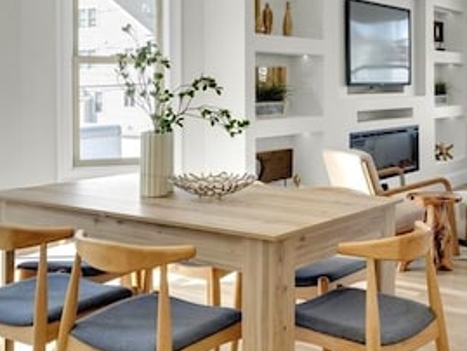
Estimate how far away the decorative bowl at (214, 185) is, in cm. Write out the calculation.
Edges: (171, 181), (257, 181)
Physical span ~ 35.6 cm
Apparent span = 257 - 171 = 86 px
Focal length ~ 760 px
Depth = focal length * physical span / apparent span = 760 * 35.6 / 86 = 314.6 cm
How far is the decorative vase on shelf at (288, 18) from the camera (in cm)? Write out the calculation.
Edges: (287, 1), (287, 36)
Physical span ~ 30.5 cm
Apparent span = 36 - 1 = 35 px
Depth = focal length * physical span / apparent span = 760 * 30.5 / 35 = 662.3 cm
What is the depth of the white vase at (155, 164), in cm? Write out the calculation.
Edges: (157, 131), (156, 198)
Physical span ~ 28.1 cm
Apparent span = sqrt((157 - 156)**2 + (198 - 131)**2) = 67 px
Depth = focal length * physical span / apparent span = 760 * 28.1 / 67 = 318.7 cm
